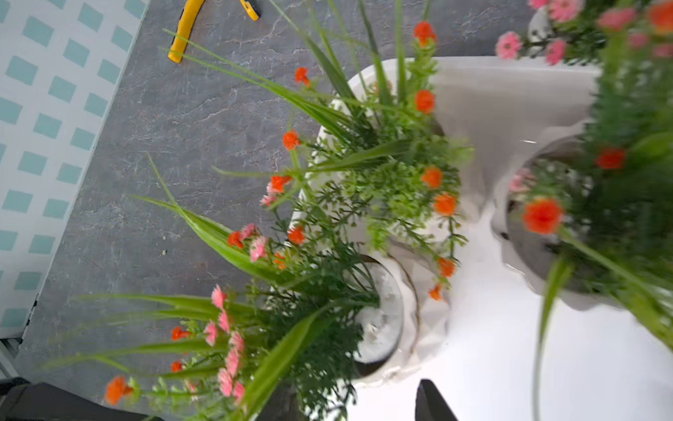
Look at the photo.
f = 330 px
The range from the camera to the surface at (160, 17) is 0.546 m.
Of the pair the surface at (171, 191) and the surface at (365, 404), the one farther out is the surface at (171, 191).
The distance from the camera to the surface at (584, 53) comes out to 0.145 m.
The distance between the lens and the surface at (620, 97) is 0.109 m.
